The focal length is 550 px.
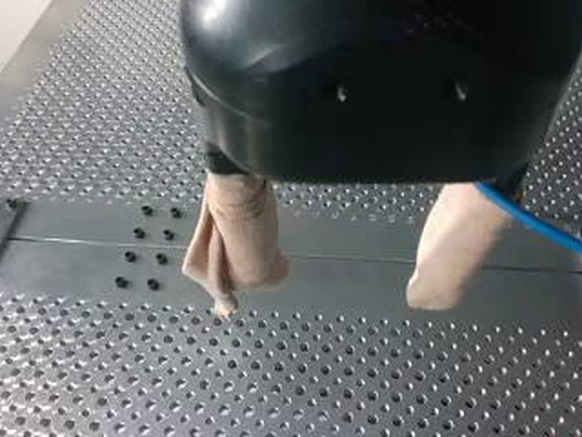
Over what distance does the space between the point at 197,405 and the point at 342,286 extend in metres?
0.168

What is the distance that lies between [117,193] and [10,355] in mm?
196

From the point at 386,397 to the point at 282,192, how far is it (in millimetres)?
251

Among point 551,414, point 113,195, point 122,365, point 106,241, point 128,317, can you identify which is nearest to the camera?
point 551,414

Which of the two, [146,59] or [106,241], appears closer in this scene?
[106,241]

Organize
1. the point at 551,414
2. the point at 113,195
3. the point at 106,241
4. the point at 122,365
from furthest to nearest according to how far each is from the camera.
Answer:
1. the point at 113,195
2. the point at 106,241
3. the point at 122,365
4. the point at 551,414

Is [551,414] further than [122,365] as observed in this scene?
No

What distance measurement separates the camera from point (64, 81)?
0.740 m

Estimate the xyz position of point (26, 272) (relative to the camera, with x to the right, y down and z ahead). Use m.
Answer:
(-0.253, 0.052, 0.545)

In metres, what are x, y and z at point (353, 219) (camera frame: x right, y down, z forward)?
(0.065, 0.001, 0.573)

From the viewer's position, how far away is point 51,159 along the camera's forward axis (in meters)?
0.646

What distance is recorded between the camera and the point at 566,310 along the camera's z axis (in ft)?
1.621

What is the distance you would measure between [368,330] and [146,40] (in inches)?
21.22

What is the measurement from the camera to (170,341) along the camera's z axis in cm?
49.0

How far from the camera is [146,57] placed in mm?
772

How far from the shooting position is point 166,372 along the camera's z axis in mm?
471

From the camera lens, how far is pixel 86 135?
671 mm

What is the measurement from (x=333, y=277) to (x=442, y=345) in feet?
0.388

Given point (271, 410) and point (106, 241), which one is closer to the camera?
point (271, 410)

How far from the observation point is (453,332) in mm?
484

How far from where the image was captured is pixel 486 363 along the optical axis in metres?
0.464

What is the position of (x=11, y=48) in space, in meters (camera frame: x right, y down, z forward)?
(-0.852, -0.520, 1.763)

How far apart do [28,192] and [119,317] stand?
0.203m
